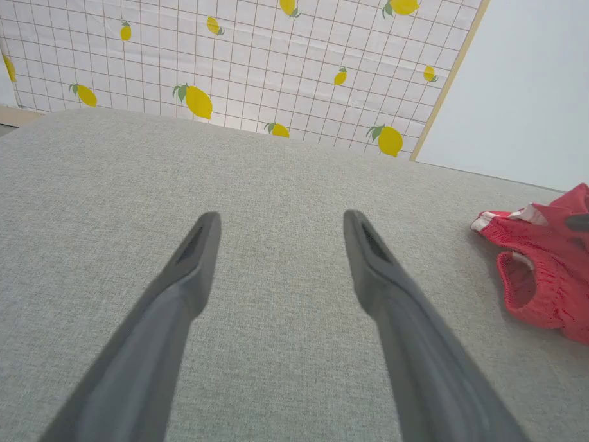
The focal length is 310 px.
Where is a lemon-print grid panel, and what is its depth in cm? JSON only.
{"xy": [244, 51], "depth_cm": 82.9}
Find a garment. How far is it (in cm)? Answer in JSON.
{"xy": [565, 282], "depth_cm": 21.2}
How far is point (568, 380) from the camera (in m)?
0.196
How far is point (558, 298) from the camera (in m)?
0.208
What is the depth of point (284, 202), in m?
0.296
